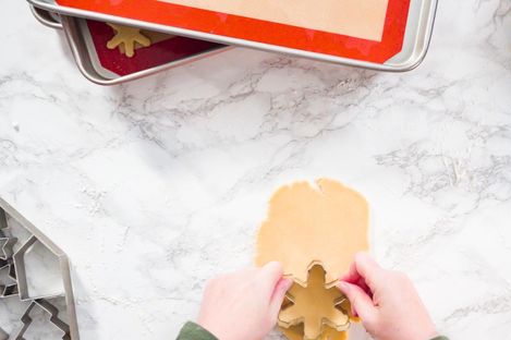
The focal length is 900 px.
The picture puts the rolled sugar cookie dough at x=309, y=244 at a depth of 124.2 cm.
